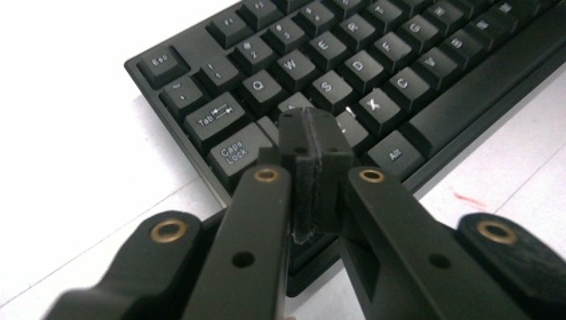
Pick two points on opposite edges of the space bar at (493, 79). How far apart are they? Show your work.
True size: about 1.7 cm
Endpoints: (480, 64), (504, 92)
Apparent size = sqrt((504 - 480)^2 + (92 - 64)^2) = 37 px
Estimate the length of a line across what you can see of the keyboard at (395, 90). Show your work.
True size: about 17.6 cm
Endpoints: (156, 109), (543, 79)
Apparent size = sqrt((543 - 156)^2 + (109 - 79)^2) = 388 px
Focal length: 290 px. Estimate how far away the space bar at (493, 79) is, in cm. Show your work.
Distance = focal length * true size / apparent size = 290 * 1.7 / 37 = 13.3 cm
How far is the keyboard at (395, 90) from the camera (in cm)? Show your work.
Distance = focal length * true size / apparent size = 290 * 17.6 / 388 = 13.2 cm
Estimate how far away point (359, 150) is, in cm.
11.6
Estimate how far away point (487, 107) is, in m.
0.12
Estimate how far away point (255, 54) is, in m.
0.13
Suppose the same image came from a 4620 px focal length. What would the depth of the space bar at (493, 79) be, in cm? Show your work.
Distance = focal length * true size / apparent size = 4620 * 1.7 / 37 = 212.3 cm
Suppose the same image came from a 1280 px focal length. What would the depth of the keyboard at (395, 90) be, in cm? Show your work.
Distance = focal length * true size / apparent size = 1280 * 17.6 / 388 = 58.1 cm
